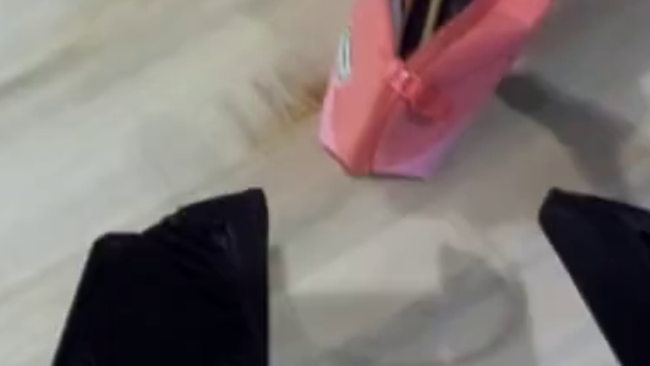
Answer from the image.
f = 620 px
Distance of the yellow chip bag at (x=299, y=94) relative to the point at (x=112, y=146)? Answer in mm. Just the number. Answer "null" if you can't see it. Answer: null
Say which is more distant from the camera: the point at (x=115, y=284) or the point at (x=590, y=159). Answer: point at (x=590, y=159)
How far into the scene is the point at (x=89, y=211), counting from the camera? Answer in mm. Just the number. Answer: 400
